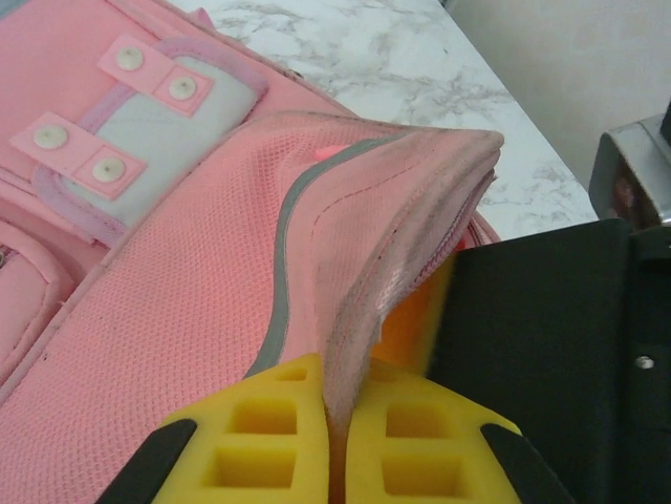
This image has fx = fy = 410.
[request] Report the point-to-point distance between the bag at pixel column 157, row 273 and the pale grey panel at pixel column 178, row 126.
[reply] About 8.7 centimetres, straight-line.
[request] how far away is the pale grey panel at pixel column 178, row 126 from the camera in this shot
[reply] About 21.8 centimetres from the camera.
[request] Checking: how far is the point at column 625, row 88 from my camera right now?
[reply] I'd estimate 44.9 centimetres.
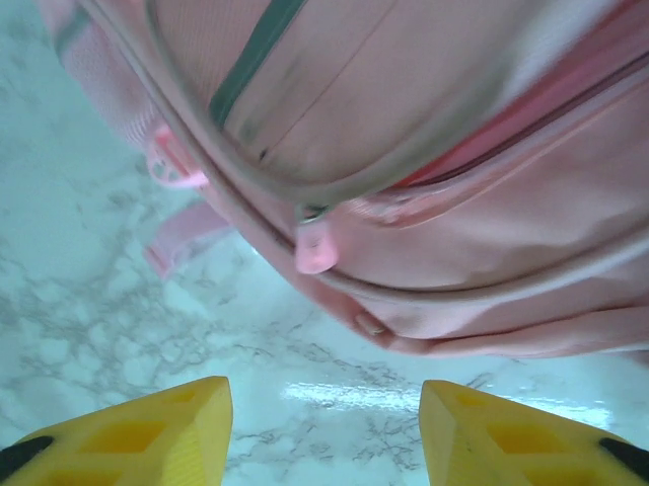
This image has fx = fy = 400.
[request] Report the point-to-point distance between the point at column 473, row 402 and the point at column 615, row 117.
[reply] About 7.3 centimetres, straight-line.
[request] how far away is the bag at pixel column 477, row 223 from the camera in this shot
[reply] About 11.1 centimetres from the camera.
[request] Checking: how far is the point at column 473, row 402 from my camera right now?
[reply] I'd estimate 7.8 centimetres.
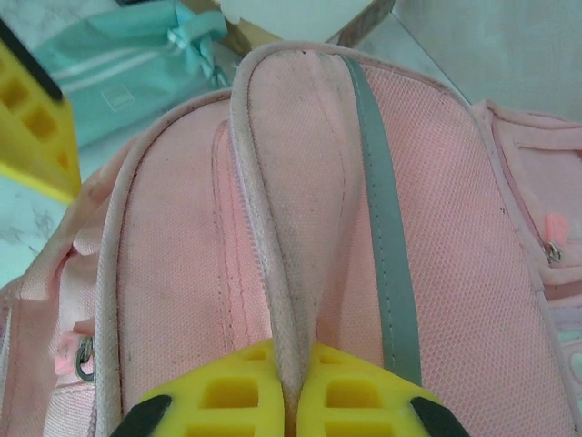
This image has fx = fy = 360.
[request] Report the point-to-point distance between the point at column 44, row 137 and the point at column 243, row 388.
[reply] About 12.3 centimetres, straight-line.
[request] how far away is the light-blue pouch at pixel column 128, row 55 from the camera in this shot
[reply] About 35.8 centimetres from the camera.
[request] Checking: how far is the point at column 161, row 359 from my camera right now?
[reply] I'd estimate 9.6 centimetres.
